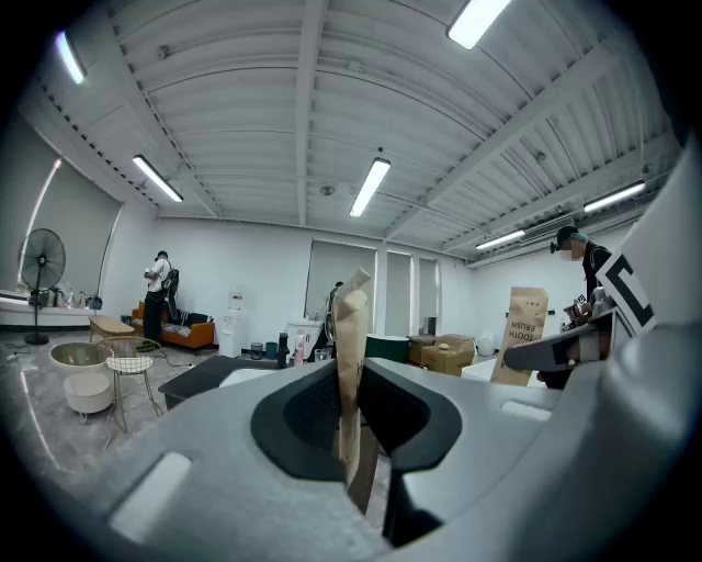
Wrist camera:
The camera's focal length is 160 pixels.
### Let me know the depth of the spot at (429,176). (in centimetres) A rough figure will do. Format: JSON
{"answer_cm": 204}

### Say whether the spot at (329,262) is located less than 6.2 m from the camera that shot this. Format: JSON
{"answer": true}

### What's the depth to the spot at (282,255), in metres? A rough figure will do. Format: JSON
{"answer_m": 3.46}

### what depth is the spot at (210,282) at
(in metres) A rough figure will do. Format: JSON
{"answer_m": 2.91}

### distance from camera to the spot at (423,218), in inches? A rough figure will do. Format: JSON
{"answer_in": 126}

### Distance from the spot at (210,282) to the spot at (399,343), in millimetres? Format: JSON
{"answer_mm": 4148}

